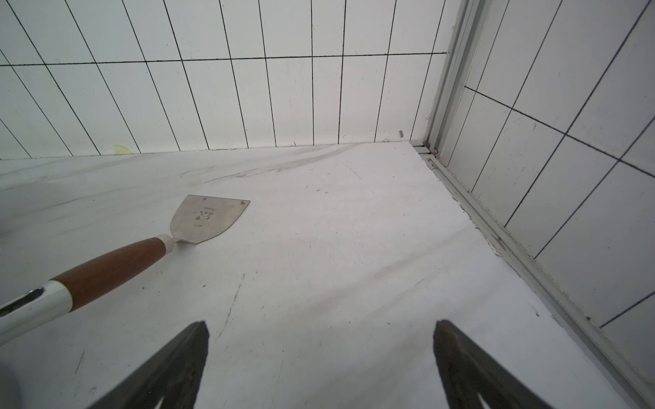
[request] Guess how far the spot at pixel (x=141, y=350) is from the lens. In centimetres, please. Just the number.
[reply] 17.9
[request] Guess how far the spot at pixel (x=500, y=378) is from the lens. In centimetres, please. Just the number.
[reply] 6.5
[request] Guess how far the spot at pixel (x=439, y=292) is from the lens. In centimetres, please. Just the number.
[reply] 21.4
